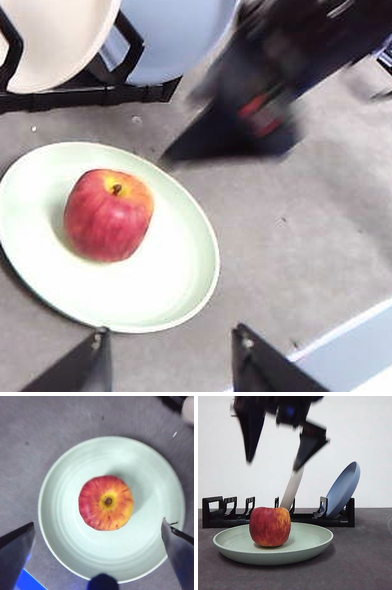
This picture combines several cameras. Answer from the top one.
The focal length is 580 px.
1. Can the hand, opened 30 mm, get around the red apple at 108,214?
no
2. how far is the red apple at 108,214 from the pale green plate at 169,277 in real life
about 96 mm
